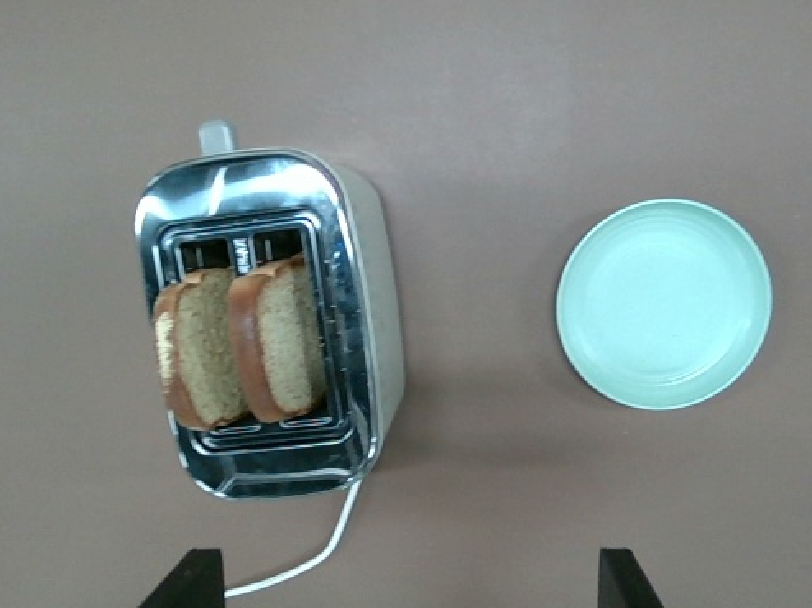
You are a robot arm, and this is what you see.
Is the blue plate seen at <666, 298> closer to the right or left edge of the photo?
(1) right
(2) left
-> 1
Is the horizontal gap from the blue plate seen at <666, 298> to the right edge bigger than half the image width?
(1) no
(2) yes
-> 1
